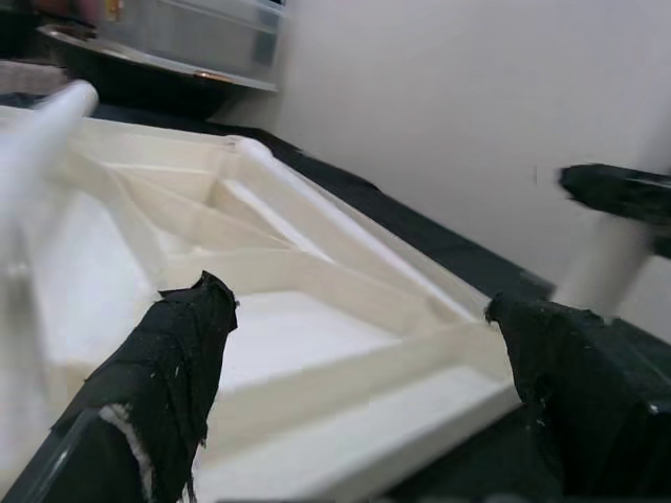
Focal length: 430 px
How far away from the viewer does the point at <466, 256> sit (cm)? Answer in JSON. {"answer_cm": 55.3}
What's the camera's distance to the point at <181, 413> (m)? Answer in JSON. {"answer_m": 0.070}
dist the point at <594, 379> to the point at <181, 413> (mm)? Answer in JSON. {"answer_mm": 68}
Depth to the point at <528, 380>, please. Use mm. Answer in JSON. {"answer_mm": 84}
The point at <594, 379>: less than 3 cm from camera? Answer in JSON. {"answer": false}
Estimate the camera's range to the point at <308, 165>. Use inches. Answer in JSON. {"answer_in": 29.2}
